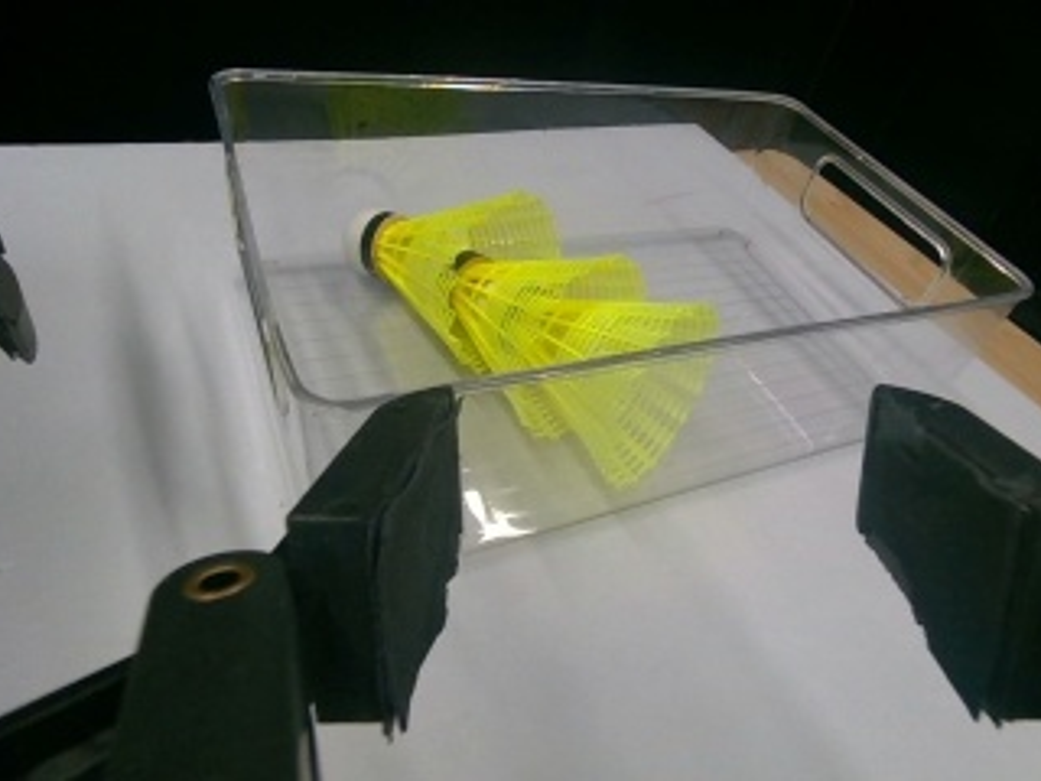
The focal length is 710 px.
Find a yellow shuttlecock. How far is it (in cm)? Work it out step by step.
Pixel: (408, 248)
Edge pixels: (411, 302), (510, 194)
Apparent span = √((510 − 411)² + (302 − 194)²) = 147 px
Physical span ≈ 5.4 cm
Depth = focal length × physical span / apparent span = 710 × 5.4 / 147 = 26.1 cm
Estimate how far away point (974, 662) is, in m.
0.074
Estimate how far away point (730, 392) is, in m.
0.208
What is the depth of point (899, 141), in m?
1.456
